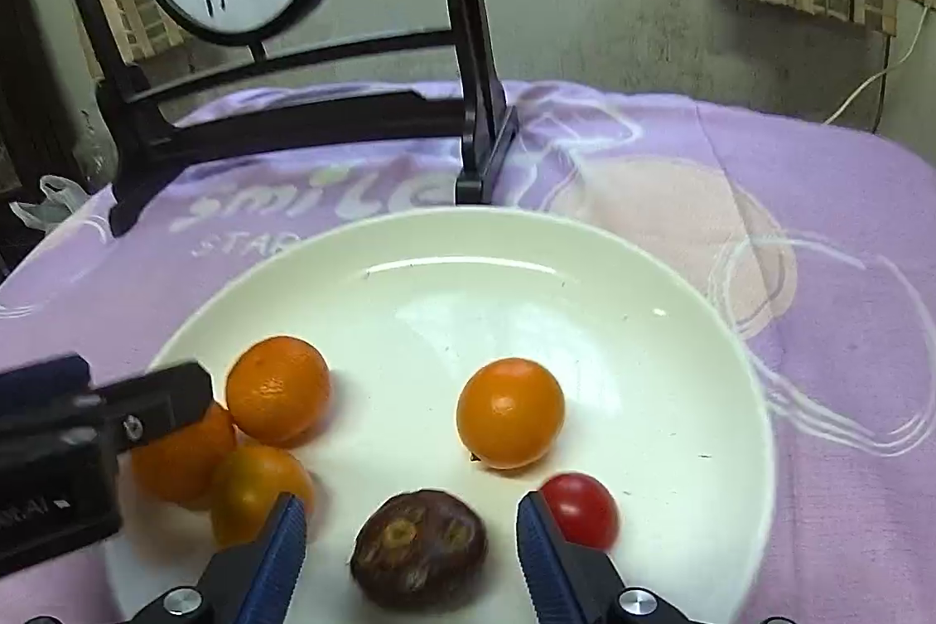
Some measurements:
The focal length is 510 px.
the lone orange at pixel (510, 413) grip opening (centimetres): 4
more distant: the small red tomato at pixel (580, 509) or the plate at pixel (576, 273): plate
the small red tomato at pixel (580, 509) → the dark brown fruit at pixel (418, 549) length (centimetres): 5
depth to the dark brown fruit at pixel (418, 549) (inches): 6
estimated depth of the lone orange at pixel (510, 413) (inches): 7
